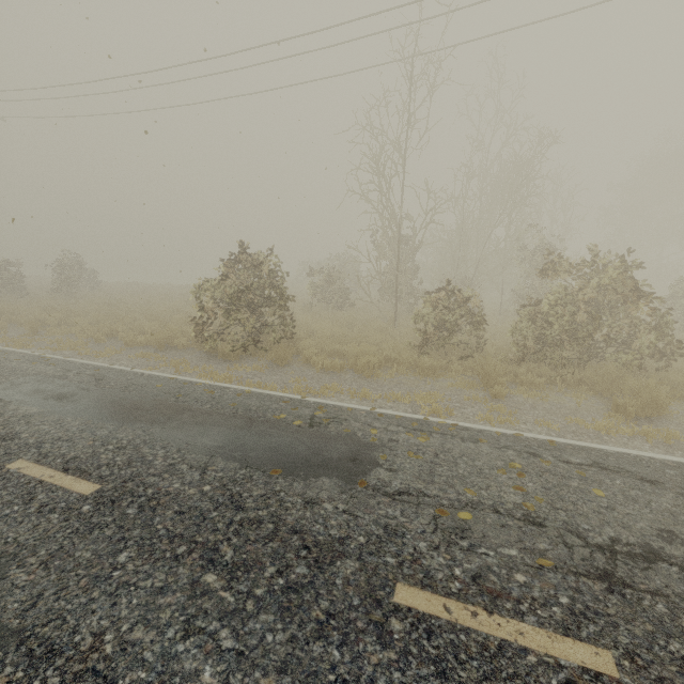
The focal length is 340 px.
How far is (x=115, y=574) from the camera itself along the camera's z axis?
115 inches

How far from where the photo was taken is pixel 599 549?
3.26 metres

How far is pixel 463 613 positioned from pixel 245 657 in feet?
5.31

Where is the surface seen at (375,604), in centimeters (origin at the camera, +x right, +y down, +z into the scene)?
(27, 207, 269)

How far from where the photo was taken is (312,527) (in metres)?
3.46

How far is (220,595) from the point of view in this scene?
2.74 meters

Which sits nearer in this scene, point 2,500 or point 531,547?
point 531,547

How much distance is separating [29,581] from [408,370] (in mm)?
7901

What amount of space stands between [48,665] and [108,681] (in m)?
0.46

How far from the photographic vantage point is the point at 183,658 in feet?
7.59

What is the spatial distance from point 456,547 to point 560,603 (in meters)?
0.84

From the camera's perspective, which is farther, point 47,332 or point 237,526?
point 47,332

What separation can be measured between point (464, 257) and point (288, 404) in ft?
44.7

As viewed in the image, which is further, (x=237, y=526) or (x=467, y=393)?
(x=467, y=393)

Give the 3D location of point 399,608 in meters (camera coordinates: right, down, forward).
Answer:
(0.45, 2.08, 2.66)

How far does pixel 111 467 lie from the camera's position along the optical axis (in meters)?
4.37

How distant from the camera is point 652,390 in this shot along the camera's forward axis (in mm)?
6602

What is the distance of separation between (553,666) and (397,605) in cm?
107

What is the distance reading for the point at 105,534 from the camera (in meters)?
3.32

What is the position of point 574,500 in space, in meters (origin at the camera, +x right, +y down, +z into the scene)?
(2.70, 1.84, 3.97)

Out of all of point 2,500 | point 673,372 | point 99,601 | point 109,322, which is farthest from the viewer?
point 109,322

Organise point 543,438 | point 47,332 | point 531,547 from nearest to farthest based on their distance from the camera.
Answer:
point 531,547 → point 543,438 → point 47,332

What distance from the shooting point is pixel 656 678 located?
2.24 m
